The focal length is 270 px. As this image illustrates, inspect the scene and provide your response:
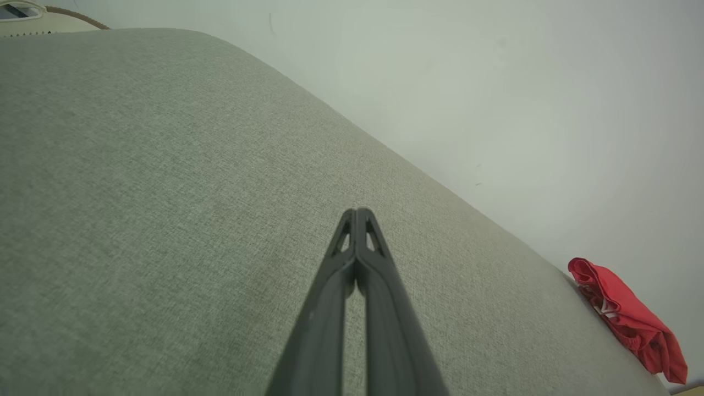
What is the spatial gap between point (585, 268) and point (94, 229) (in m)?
0.651

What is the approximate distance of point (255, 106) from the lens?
0.919ft

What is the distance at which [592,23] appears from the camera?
0.441 metres

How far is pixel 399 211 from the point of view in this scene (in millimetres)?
283

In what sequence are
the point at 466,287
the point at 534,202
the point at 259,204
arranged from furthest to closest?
the point at 534,202 > the point at 466,287 > the point at 259,204

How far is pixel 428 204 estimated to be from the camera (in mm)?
338

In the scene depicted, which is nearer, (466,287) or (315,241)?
(315,241)

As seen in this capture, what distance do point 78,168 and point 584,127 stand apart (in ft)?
2.440

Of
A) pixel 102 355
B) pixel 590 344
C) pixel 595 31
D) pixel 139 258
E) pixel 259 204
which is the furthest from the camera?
pixel 595 31

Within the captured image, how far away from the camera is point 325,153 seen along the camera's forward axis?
28.7cm

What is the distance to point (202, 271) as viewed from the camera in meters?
0.146

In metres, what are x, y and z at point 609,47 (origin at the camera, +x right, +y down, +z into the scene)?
(0.473, -0.258, 0.451)

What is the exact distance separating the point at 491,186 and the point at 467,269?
1.334 ft

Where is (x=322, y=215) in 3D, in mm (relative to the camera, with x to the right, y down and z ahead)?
(-21, 20, 218)

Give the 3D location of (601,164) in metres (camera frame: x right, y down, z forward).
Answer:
(0.544, -0.055, 0.549)

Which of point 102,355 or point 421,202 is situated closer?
point 102,355

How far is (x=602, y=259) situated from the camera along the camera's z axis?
0.661 meters

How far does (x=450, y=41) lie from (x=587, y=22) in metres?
0.237

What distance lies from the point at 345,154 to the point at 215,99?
0.464ft

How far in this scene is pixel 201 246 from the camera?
0.154 metres

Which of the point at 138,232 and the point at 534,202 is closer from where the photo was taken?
the point at 138,232

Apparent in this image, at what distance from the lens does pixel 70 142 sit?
15.4cm

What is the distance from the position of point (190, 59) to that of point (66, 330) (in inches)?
10.96
